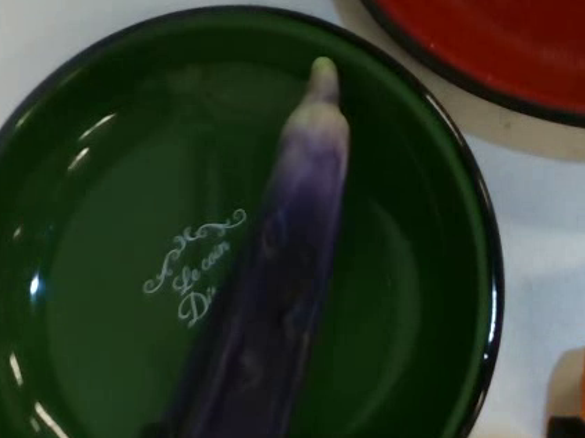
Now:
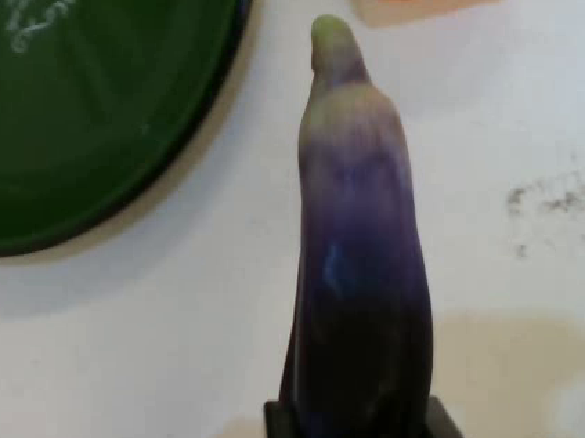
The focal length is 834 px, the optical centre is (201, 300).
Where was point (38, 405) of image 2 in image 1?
out of view
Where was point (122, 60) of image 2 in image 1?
[306, 426]
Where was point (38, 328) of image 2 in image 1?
out of view
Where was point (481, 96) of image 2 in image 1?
out of view
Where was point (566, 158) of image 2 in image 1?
out of view
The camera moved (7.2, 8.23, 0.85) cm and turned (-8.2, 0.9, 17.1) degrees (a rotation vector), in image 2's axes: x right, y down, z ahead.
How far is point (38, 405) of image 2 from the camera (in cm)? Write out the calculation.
Same point in image 1: out of view, so can't triangulate
Estimated depth ≈ 35.9 cm
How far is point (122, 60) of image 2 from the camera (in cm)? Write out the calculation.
Same point in image 1: (306, 426)
Lens distortion: small
With the camera's turn undone = (306, 426) rotated by (8.2, -0.9, -17.1) degrees = (307, 273)
Disparity in y = 273 - 60 = 213 px
Pixels from centre = 273 - 300 = -27 px
Depth = (focal length * move down - pixels from centre * move ahead) / disparity = (834 * 8.23 - (-27) * 0.85) / 213 = (6863.82 - (-22.95)) / 213 = 6886.77 / 213 = 32.3 cm
